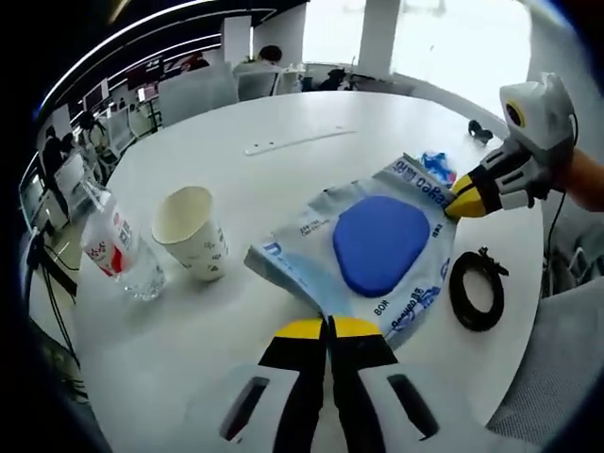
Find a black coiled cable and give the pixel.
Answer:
(476, 288)

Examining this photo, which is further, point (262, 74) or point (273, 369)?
point (262, 74)

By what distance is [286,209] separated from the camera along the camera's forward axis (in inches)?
10.51

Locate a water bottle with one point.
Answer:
(118, 255)

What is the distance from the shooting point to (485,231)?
0.872 ft

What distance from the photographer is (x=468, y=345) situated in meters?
0.15

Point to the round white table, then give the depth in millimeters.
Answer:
(236, 179), 310 millimeters

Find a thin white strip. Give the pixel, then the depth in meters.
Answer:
[297,142], 0.409 meters

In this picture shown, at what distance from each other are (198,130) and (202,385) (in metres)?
0.67

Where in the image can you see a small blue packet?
(437, 164)

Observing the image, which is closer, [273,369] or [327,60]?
[273,369]

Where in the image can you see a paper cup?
[192, 230]

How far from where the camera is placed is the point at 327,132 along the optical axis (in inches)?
17.92

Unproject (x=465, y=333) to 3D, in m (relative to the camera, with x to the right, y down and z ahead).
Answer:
(0.162, 0.113, 0.159)

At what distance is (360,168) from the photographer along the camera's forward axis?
34.9 cm

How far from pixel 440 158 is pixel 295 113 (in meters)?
0.46

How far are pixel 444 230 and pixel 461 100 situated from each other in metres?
2.35

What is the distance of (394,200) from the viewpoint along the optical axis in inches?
7.49

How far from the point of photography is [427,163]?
0.35m

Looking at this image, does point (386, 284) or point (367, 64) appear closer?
point (386, 284)

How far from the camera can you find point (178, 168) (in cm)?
34.2

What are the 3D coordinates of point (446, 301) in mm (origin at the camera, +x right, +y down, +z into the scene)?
(144, 79, 186)

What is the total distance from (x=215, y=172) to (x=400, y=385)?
39.2cm
